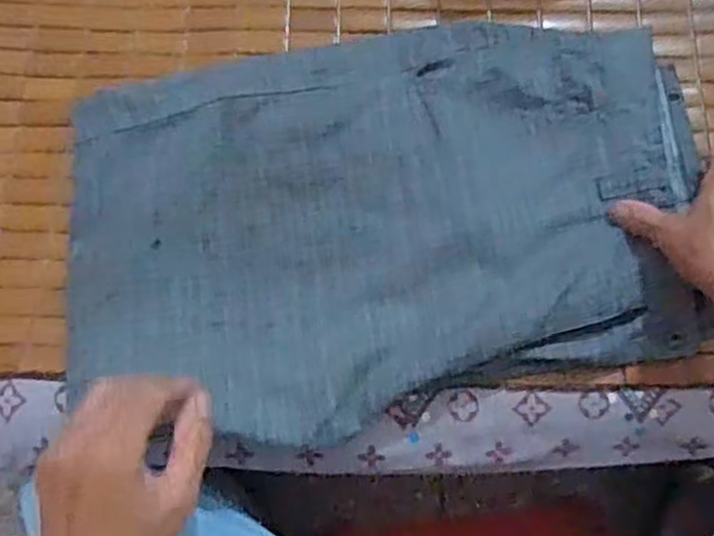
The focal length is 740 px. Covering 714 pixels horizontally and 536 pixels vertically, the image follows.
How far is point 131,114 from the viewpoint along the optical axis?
53.5 centimetres

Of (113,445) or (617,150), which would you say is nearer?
(113,445)

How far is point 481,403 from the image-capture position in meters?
0.507

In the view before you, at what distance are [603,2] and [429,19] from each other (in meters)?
0.145

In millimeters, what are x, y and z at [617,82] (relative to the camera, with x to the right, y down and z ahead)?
(193, -137, 527)

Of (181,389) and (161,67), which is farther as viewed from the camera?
(161,67)

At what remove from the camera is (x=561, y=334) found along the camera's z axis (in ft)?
1.585

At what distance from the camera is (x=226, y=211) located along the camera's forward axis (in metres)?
0.529

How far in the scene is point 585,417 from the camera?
505mm

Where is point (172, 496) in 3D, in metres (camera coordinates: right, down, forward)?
(-0.094, 0.116, 0.391)

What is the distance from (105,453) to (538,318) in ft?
0.883

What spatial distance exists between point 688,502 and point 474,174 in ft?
1.643

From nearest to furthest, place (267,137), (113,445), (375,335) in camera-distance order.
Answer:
(113,445) → (375,335) → (267,137)

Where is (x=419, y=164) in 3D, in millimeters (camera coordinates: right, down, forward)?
(45, -74, 518)

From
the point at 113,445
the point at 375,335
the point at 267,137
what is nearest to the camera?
the point at 113,445

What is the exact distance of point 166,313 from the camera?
0.507 m

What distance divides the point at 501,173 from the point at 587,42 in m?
0.128

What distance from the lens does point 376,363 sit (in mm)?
481

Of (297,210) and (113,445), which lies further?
(297,210)

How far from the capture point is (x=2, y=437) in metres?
0.516

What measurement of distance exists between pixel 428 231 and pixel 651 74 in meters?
0.206

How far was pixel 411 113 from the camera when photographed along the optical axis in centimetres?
52.9

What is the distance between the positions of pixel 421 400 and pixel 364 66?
0.248m
